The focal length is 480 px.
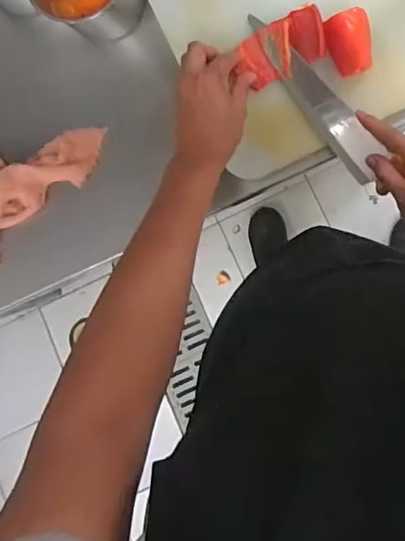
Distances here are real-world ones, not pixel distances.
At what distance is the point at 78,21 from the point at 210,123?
235mm

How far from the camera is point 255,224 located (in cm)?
139.4

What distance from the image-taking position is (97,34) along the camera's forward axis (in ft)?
1.906

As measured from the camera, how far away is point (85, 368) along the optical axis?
16.23 inches

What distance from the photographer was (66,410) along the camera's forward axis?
39.6 centimetres

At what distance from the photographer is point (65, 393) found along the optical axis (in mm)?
405

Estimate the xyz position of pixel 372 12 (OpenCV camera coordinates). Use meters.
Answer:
(0.197, -0.298, 0.488)

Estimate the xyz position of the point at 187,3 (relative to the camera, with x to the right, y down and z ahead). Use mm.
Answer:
(-22, -324, 537)

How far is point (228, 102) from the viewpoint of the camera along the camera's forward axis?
47.6cm

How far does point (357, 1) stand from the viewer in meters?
0.491

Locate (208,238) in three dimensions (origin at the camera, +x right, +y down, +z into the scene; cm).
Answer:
(2.3, -10.2, 146.0)

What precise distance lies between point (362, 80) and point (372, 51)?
0.119 feet

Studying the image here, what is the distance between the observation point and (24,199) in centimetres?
61.8

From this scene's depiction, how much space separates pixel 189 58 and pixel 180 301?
259 mm

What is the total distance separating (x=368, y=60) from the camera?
488mm

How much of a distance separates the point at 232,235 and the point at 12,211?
0.892 metres
